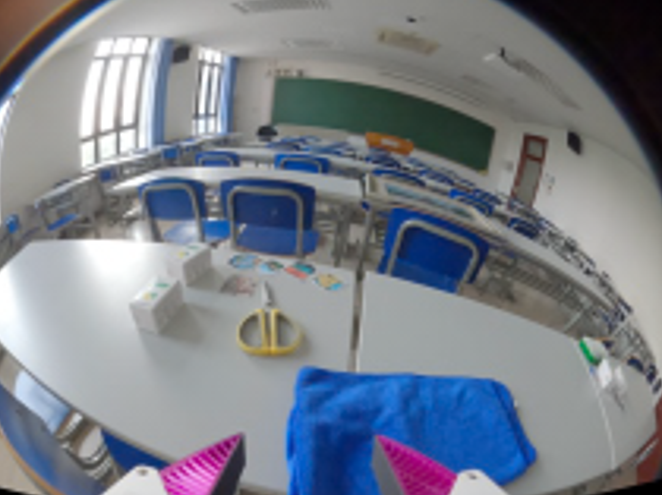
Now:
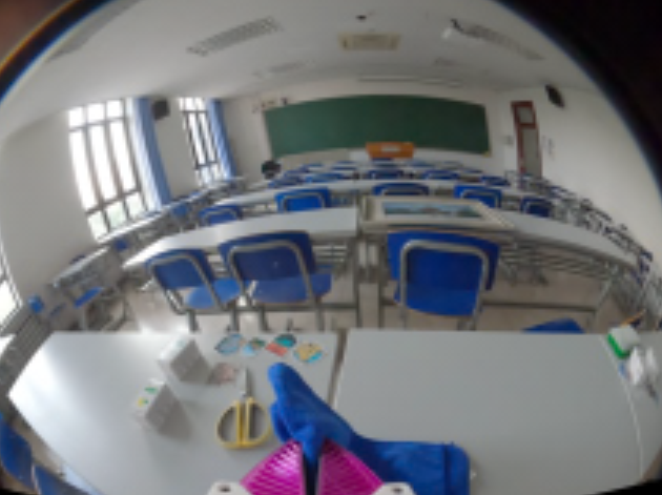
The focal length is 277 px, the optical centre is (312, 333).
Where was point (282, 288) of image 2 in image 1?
[269, 239]
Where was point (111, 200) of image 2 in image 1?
[107, 131]
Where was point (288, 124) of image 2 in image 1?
[296, 95]
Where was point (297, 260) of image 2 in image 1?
[297, 212]
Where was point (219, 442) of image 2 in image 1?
[241, 347]
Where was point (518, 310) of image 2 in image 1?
hidden
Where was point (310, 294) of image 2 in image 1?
[298, 249]
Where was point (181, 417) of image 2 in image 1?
[190, 320]
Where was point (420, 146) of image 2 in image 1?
[419, 148]
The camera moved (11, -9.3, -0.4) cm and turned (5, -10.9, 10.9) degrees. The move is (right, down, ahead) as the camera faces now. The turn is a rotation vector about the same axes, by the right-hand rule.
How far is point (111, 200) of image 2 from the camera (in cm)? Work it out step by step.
Match in image 1: (107, 131)
Lens distortion: too large to triangulate
Depth ≈ 318.1 cm
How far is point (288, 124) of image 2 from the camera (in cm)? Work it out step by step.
Match in image 1: (296, 95)
Lens distortion: too large to triangulate
Depth ≈ 512.3 cm
